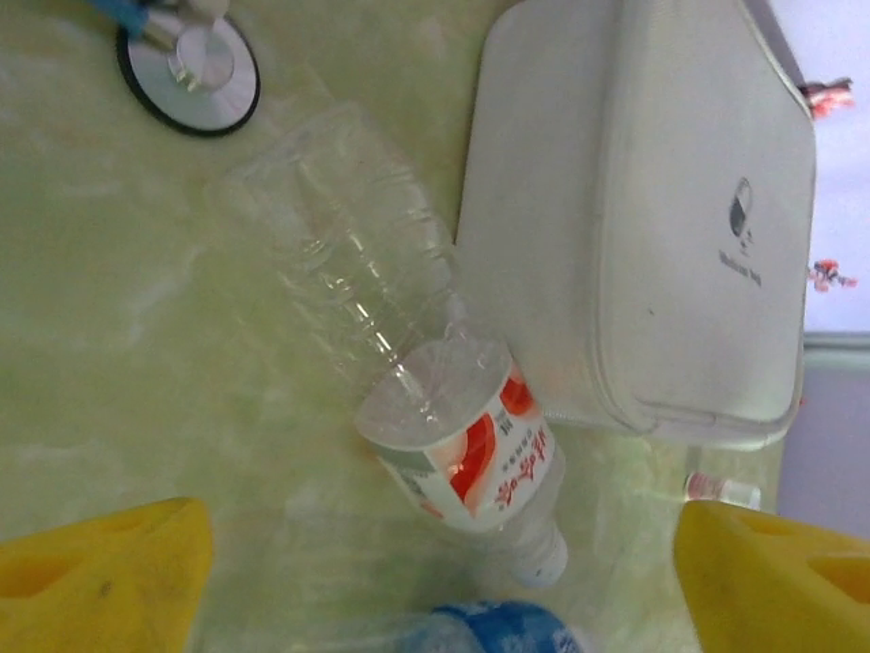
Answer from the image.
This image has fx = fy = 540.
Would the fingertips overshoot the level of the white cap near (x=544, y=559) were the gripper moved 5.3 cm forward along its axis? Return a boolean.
False
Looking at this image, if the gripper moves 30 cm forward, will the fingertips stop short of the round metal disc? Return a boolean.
False
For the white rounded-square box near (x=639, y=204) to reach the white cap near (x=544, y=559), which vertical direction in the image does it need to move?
Down
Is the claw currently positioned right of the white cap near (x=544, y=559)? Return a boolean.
False
